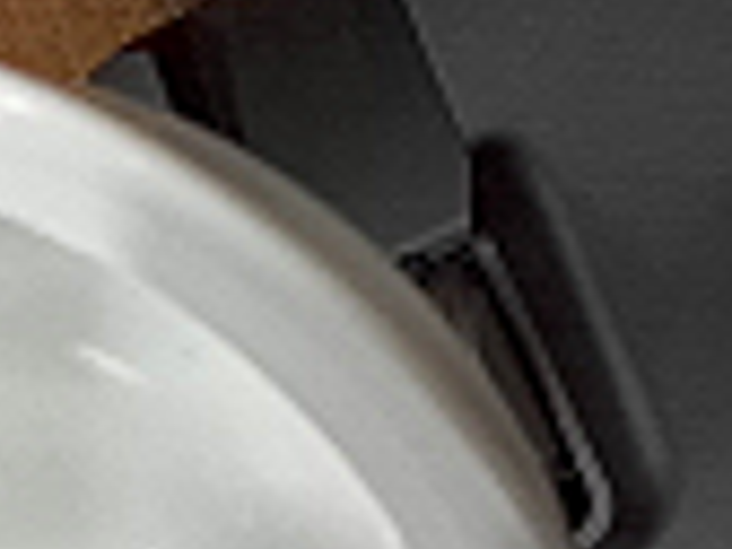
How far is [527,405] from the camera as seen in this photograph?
39.3 cm

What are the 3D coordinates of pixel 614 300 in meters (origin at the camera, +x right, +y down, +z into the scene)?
(0.126, 0.013, 0.405)

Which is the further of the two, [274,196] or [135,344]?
[135,344]

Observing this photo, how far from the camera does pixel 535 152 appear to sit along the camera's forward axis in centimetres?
41.8

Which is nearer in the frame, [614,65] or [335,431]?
[335,431]

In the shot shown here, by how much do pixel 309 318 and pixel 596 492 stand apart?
0.34 meters

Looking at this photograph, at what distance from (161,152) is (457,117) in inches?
13.77

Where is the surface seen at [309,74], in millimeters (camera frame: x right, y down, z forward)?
(-38, -135, 533)

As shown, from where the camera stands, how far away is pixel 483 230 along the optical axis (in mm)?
406

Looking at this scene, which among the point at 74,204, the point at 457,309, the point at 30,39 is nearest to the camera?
the point at 74,204

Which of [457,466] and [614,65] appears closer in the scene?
[457,466]

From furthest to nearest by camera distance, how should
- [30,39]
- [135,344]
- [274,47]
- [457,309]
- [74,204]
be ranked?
[30,39]
[274,47]
[457,309]
[135,344]
[74,204]

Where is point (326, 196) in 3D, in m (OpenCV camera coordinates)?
(-0.027, -0.054, 0.542)

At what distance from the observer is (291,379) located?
104 millimetres

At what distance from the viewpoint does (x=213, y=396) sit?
15.7cm

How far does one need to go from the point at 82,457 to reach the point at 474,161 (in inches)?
12.19

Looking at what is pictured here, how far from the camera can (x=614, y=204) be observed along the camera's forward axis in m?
0.40

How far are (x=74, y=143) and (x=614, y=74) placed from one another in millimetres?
348

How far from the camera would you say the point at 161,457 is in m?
0.16

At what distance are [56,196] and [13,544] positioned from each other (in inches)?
3.65

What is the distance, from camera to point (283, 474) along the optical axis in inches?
6.13

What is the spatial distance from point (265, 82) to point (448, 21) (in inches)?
6.64

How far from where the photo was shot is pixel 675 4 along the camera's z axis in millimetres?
383
